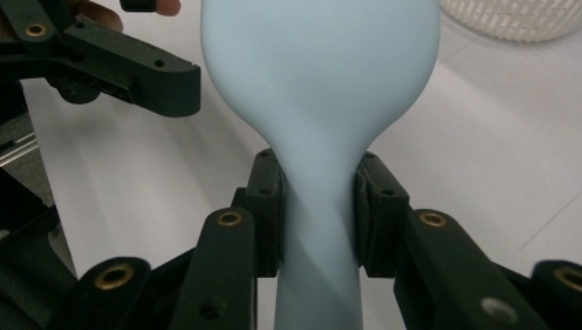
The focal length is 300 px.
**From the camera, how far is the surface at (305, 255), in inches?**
Estimated at 3.3 in.

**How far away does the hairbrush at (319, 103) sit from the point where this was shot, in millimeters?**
About 78 mm from the camera.

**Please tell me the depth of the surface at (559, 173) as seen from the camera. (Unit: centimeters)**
The depth is 17.4 cm.

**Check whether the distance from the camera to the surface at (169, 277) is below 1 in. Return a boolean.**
False

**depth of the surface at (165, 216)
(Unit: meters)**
Around 0.188 m.

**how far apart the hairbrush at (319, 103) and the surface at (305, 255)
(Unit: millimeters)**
Just about 42 mm.

